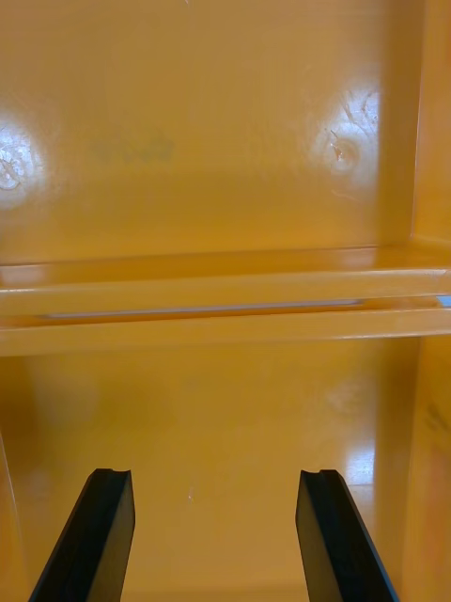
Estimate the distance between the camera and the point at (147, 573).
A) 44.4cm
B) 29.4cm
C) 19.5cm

B

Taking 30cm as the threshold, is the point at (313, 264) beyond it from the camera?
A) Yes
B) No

B

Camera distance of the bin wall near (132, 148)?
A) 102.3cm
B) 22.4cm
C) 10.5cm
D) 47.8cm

B

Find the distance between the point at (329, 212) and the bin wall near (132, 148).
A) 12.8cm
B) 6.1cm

A

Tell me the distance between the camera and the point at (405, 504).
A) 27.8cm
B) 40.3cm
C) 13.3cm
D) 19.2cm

A

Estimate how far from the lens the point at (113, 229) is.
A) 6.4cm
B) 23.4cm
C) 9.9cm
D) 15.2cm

B

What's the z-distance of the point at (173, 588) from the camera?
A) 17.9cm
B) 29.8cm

B

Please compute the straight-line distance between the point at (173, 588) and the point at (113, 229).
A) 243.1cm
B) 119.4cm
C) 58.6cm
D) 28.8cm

D

